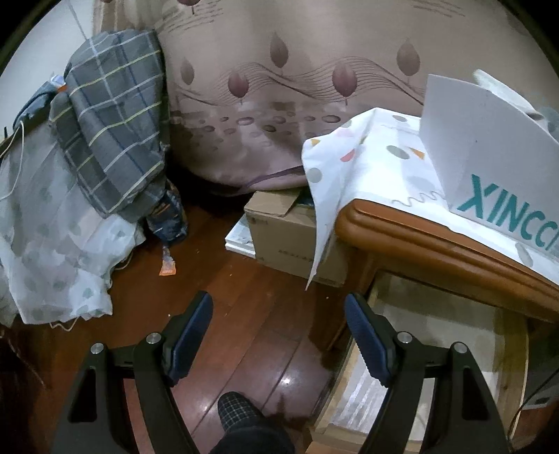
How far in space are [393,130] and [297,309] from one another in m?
0.511

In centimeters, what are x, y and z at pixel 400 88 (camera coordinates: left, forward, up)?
(-27.0, 33.6, 33.1)

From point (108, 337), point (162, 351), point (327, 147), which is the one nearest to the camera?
point (162, 351)

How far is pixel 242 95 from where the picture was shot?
482mm

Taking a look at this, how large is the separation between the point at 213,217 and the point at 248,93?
558mm

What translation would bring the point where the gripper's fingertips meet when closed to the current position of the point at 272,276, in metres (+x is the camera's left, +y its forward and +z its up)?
(0.019, 0.549, -0.090)

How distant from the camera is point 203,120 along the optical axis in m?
0.553

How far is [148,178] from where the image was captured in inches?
22.68

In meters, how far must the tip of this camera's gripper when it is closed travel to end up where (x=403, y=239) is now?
0.100

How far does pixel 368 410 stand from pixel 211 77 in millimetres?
777

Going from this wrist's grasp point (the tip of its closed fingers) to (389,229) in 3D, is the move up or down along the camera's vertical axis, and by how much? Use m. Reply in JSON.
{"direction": "up", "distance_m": 0.041}

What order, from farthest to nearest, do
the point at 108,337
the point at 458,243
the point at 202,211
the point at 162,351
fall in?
the point at 202,211 > the point at 108,337 > the point at 458,243 > the point at 162,351

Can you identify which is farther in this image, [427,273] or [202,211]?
[202,211]

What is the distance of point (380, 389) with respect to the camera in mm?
227

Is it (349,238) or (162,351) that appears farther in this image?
(349,238)

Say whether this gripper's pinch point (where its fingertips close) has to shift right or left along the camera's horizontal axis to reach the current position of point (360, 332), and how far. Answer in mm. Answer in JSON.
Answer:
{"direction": "right", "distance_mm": 38}

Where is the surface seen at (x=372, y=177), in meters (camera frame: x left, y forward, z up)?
(-0.087, 0.182, 0.056)

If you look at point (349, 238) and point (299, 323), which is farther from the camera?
point (299, 323)

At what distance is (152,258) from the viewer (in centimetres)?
76.5

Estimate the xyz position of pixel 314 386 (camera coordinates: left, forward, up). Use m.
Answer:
(-0.090, 0.442, -0.373)

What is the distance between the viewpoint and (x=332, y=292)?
626 millimetres

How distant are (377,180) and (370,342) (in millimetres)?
148

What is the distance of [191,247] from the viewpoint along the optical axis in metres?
0.793

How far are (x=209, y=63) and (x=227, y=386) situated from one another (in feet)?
2.783

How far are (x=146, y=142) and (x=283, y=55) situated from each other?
0.544m

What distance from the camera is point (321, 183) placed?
0.430 meters

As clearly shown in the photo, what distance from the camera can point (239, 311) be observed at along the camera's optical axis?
602 mm
